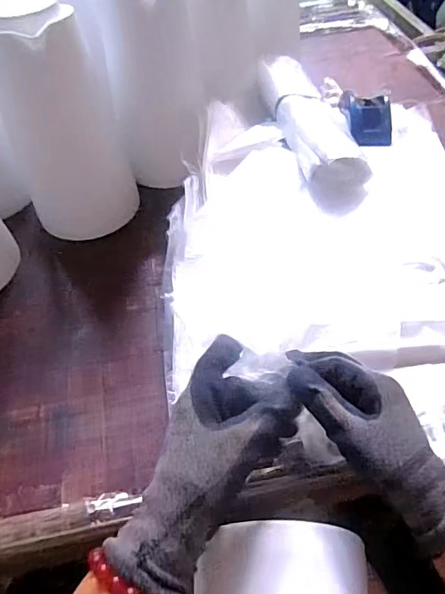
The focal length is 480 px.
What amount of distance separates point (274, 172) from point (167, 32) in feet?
0.648

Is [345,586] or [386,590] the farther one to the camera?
[386,590]

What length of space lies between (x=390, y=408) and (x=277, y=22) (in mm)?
638

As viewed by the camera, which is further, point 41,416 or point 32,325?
point 32,325

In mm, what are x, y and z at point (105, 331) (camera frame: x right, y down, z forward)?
(-123, 36, 513)

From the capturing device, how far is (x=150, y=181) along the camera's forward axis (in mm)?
658

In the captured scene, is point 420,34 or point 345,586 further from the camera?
point 420,34

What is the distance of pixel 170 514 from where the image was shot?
29.0cm

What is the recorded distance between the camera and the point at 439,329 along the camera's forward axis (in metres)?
0.457

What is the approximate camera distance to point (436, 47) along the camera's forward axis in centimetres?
121.9

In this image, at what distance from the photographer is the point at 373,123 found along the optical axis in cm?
65.6

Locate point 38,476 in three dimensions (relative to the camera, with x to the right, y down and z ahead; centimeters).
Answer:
(-15.5, 15.2, 41.2)

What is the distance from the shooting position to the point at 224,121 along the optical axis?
62.1 centimetres

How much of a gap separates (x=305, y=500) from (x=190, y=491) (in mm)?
170

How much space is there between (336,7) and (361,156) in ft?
2.166

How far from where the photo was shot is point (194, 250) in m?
0.521

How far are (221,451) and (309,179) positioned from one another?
0.368m

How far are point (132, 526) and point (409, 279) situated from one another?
0.370 meters

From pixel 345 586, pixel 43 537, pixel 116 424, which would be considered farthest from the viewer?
pixel 116 424

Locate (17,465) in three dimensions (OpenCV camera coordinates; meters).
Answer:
(-0.176, 0.145, 0.419)

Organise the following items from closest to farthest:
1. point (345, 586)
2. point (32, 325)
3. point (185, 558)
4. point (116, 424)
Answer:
point (185, 558)
point (345, 586)
point (116, 424)
point (32, 325)

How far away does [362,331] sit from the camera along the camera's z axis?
44.3 cm

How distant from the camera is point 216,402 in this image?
339mm
